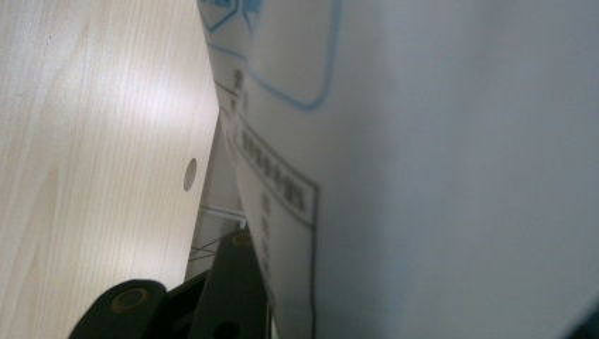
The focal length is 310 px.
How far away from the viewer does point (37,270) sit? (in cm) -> It's about 18.4 centimeters away.
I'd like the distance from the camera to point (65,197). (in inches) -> The depth is 7.6 inches.
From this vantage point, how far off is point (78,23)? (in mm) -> It's roughly 170 millimeters from the lens.
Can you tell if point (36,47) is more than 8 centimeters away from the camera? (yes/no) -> yes
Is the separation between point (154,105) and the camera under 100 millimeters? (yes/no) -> no
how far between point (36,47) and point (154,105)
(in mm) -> That's roughly 138 millimeters.
